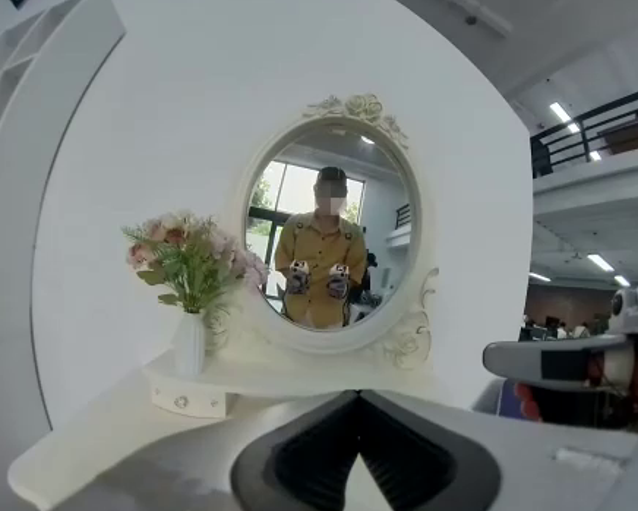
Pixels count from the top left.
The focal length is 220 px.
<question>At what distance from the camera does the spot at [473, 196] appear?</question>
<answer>24.6 in</answer>
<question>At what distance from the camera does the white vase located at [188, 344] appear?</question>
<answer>15.1 in</answer>
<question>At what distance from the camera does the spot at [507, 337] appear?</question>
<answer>26.1 in</answer>
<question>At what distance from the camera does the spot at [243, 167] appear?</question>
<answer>20.1 in</answer>
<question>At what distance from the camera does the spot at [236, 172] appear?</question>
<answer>20.1 in</answer>
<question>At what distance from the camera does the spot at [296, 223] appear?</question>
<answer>21.9 in</answer>
